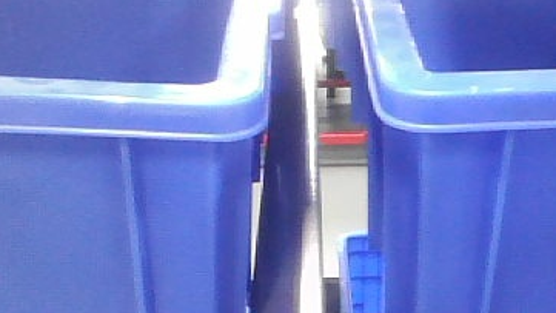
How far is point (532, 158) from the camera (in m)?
0.280
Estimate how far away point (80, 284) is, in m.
0.308
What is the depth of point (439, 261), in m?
0.304
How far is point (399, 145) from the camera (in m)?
0.310
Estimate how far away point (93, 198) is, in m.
0.287
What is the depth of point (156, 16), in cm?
57.0
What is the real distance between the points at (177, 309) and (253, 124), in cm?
9.3
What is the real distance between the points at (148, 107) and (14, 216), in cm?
8.0
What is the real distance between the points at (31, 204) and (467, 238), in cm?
16.8
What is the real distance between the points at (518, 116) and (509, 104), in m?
0.006
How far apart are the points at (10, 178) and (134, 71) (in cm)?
33.0
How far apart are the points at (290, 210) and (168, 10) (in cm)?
20.1
